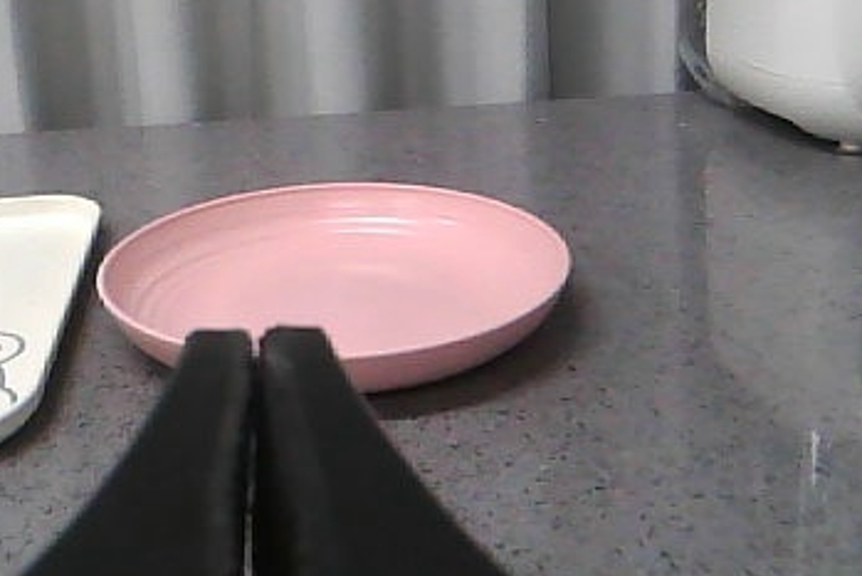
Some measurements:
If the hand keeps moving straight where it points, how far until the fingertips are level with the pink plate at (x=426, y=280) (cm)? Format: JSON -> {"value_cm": 37.0}
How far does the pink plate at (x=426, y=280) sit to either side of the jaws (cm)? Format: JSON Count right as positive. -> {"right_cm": 7.6}
